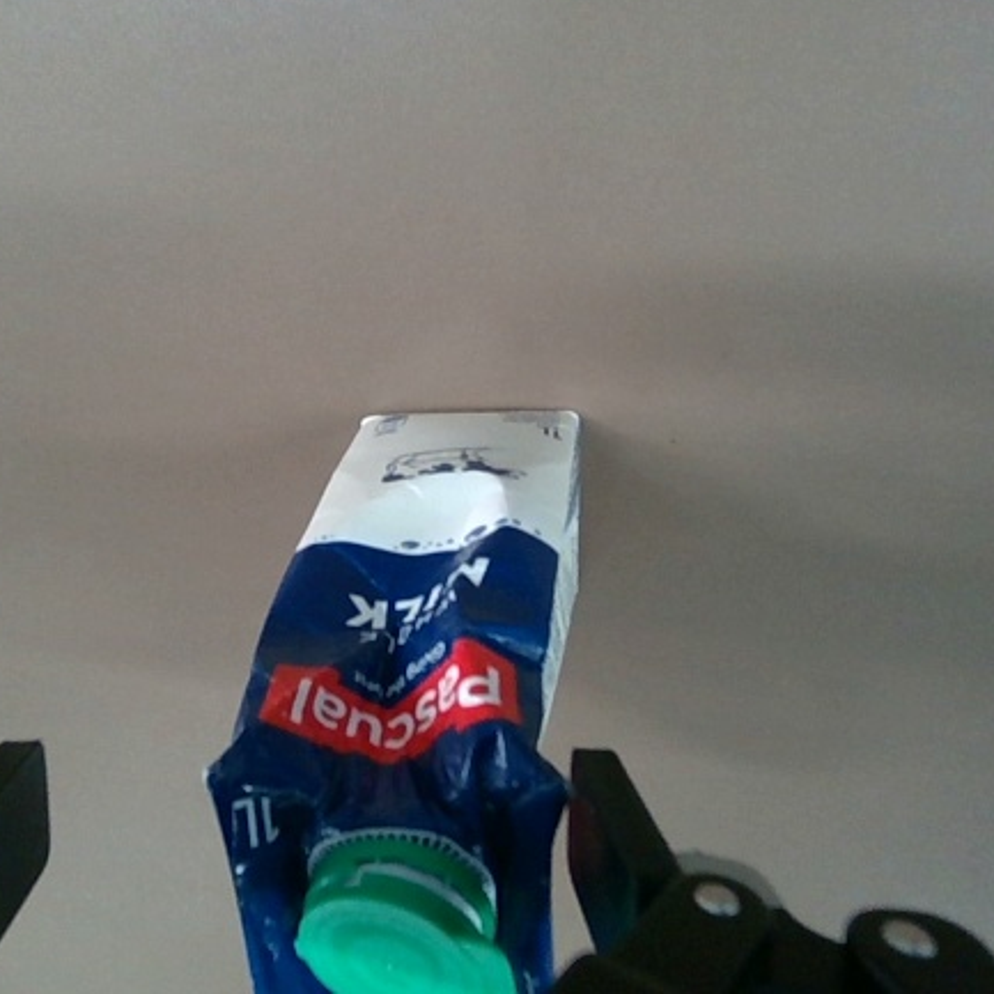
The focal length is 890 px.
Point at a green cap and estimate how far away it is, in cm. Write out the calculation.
Pixel: (402, 903)
Endpoints: (304, 912), (494, 912)
Size in pixels = 494 - 304 = 190 px
Actual size ~ 2.9 cm
Distance = focal length * actual size / size in pixels = 890 * 2.9 / 190 = 13.6 cm
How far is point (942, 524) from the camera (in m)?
0.290
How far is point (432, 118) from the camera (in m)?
0.275
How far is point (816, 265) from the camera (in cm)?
26.9
